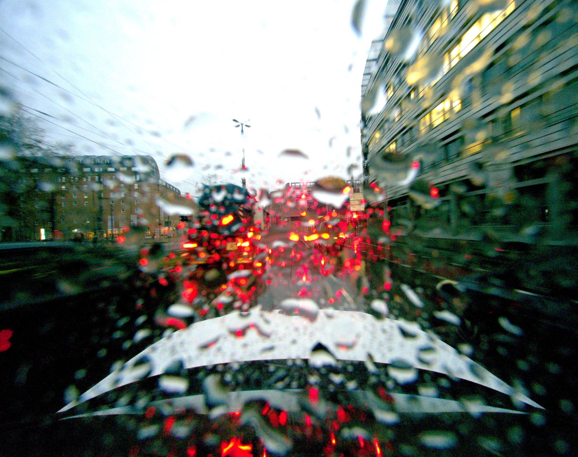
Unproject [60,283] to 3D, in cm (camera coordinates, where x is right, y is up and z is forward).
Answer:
(-227, -54, 211)

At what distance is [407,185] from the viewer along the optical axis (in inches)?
843

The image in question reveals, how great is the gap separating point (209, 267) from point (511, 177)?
14.5 m

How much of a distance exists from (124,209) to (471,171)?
9033 cm

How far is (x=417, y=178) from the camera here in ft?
64.9

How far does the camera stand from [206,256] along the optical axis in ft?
27.0

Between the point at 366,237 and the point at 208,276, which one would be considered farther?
the point at 366,237

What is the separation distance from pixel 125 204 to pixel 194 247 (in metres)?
83.7

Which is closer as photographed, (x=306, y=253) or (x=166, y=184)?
(x=306, y=253)

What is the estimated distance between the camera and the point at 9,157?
458 centimetres

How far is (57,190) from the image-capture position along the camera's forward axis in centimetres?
3076

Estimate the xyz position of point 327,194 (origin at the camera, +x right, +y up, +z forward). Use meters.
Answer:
(5.77, 5.29, 36.00)

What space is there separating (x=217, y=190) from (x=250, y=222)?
185 cm

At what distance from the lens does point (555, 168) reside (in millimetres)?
10198

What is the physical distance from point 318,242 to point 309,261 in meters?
1.56

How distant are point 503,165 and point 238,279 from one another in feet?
44.1

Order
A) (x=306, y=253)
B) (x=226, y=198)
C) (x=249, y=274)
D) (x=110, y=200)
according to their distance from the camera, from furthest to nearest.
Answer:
1. (x=110, y=200)
2. (x=306, y=253)
3. (x=226, y=198)
4. (x=249, y=274)

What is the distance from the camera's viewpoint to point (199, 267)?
834 centimetres

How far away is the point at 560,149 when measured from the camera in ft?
31.5

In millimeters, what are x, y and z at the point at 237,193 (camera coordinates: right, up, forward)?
(-2326, 1399, 9039)

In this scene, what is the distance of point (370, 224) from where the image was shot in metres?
34.8

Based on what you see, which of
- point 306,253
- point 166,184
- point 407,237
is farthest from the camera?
point 407,237

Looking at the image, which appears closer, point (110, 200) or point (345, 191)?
point (345, 191)
